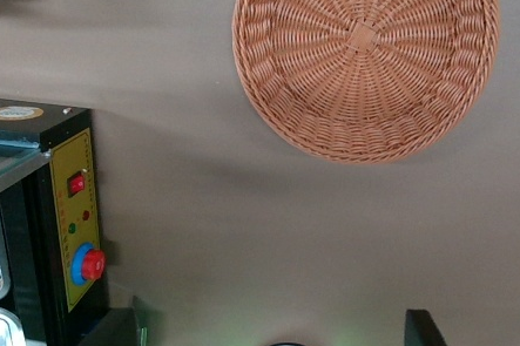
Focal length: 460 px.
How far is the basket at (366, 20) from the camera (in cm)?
50.2
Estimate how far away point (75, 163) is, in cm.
57.5
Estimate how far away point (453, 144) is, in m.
0.602
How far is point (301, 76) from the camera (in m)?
0.565
